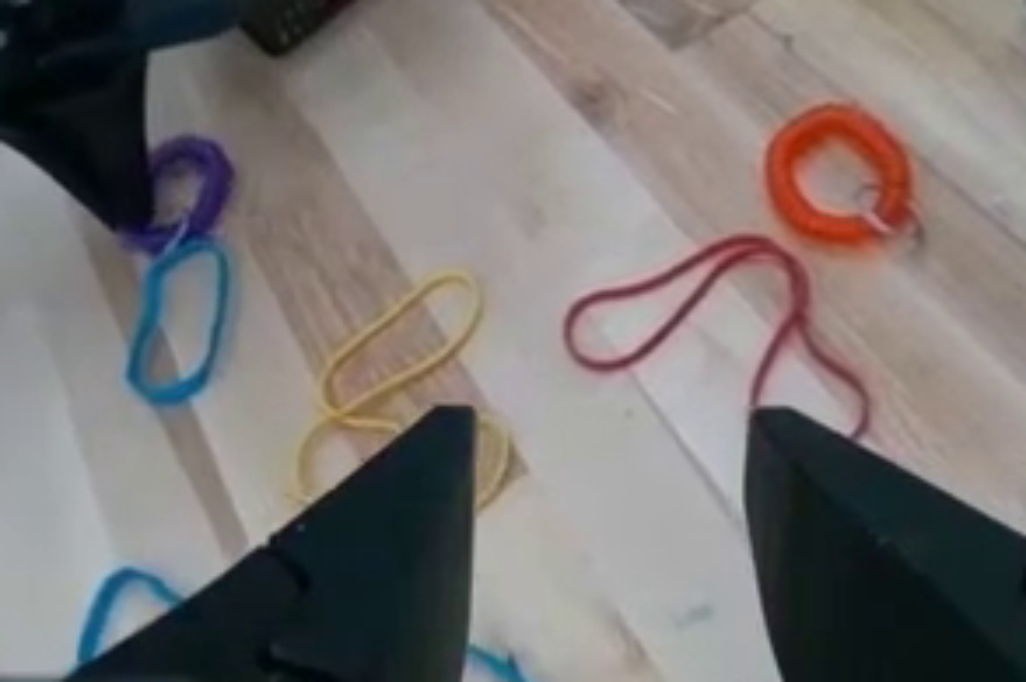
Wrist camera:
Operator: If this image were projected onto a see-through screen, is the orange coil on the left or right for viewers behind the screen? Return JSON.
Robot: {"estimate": "left"}
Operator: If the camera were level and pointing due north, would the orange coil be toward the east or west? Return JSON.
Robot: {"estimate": "east"}
